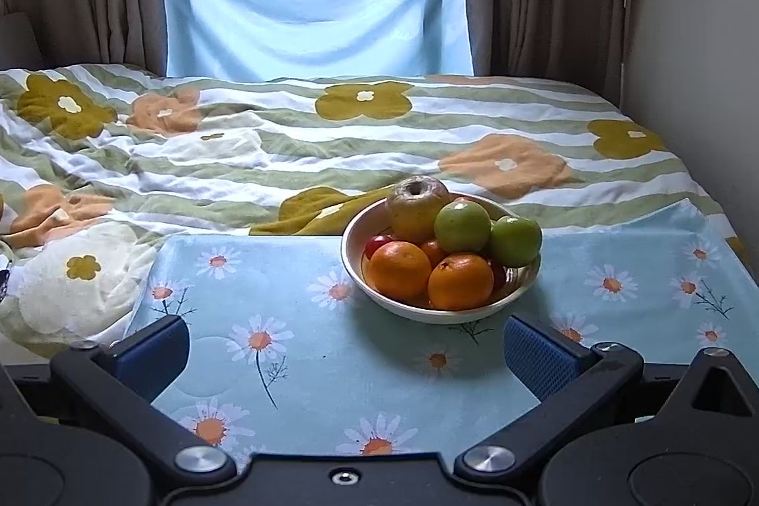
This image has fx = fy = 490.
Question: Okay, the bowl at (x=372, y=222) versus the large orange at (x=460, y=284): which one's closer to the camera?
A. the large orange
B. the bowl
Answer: A.

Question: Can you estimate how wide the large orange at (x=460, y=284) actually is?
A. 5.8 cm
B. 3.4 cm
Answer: A.

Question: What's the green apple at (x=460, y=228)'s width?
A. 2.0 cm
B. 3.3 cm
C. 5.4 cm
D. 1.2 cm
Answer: C.

